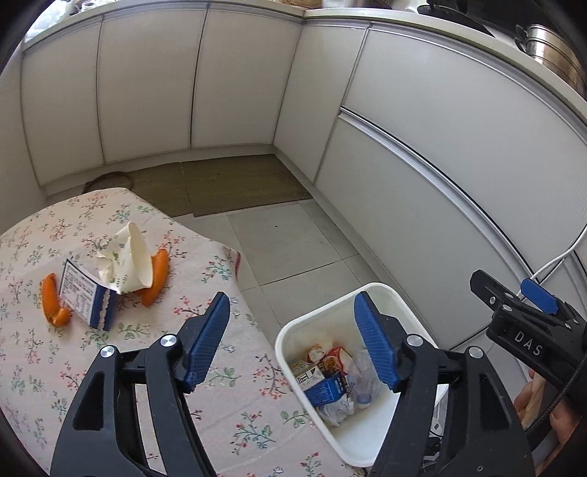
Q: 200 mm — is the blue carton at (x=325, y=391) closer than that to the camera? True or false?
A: False
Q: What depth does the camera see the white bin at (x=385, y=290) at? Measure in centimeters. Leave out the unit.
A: 34
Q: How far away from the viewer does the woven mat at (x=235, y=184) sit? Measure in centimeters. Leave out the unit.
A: 89
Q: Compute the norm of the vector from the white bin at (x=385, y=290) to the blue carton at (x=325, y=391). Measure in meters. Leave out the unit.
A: 0.23
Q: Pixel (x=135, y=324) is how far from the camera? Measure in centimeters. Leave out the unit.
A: 21
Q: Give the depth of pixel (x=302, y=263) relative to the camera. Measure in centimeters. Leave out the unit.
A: 69
